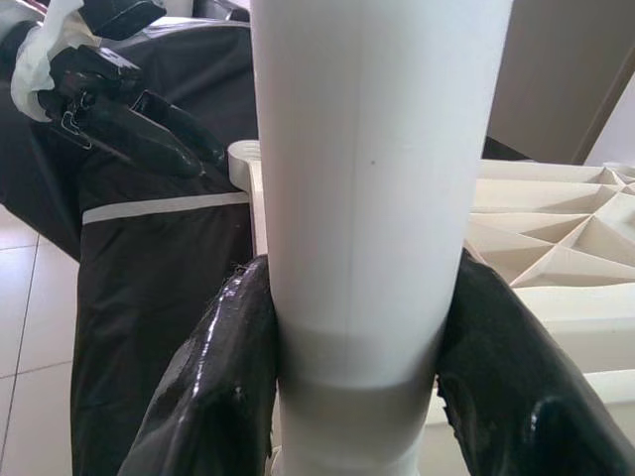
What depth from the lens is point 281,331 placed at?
0.243 ft

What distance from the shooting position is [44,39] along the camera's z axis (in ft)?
0.738

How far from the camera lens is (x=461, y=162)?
60 millimetres

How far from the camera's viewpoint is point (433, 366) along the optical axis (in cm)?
7.5

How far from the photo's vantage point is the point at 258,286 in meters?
0.074

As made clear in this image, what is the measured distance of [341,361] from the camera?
69 millimetres

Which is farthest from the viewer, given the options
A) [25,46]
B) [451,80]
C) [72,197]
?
[72,197]

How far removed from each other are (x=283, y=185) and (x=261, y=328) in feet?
0.079

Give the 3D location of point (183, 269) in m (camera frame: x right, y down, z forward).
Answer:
(-0.103, 0.028, 0.308)

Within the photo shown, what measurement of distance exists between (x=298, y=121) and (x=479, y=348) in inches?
1.75

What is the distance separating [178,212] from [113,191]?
0.208 ft

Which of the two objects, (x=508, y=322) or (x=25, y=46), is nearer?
(x=508, y=322)

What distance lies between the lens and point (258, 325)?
0.067m

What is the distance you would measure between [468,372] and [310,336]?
0.026 metres

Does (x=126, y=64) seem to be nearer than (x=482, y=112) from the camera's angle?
No

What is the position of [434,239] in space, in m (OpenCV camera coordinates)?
(0.018, 0.001, 0.062)

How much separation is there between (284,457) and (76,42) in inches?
9.92

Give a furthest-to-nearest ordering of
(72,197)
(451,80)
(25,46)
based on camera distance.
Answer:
(72,197), (25,46), (451,80)

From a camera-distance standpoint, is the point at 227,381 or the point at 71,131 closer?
the point at 227,381

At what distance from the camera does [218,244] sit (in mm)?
337

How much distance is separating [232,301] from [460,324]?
0.039 m

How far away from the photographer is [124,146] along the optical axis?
0.765ft

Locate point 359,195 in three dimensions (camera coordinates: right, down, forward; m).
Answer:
(0.006, -0.005, 0.058)
